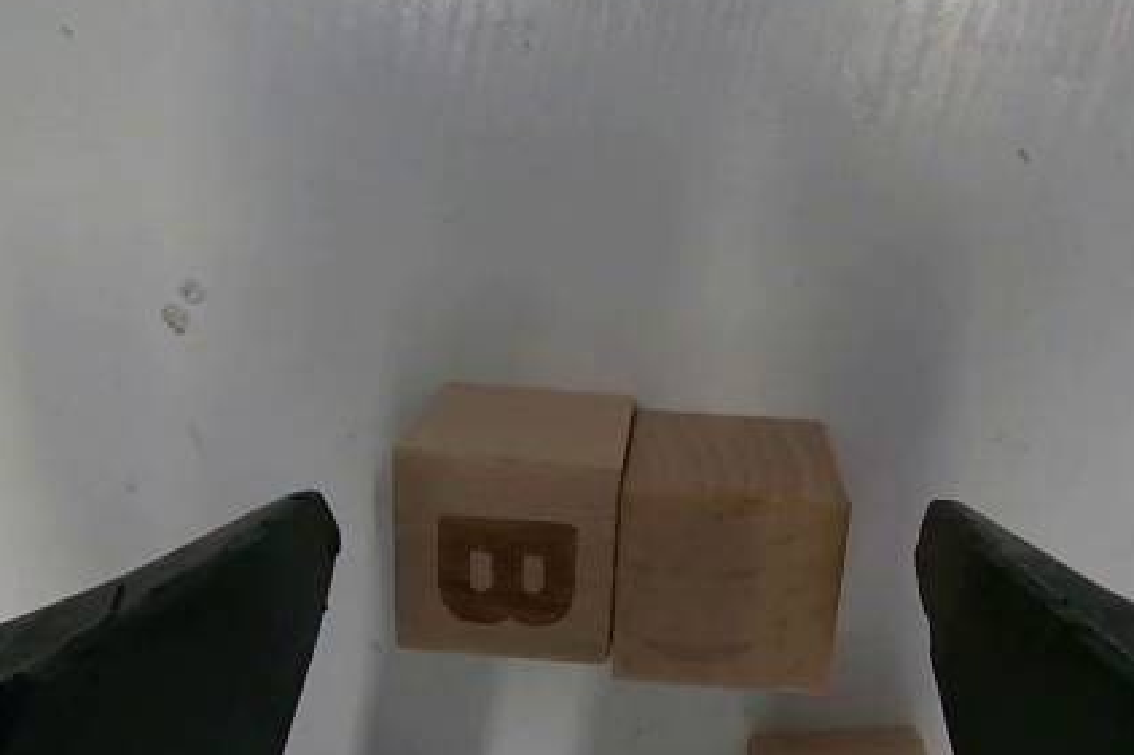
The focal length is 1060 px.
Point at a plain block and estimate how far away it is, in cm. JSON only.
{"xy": [729, 549], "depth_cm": 13.7}
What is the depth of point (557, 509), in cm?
13.7
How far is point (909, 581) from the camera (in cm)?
16.9
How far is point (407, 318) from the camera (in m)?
0.159
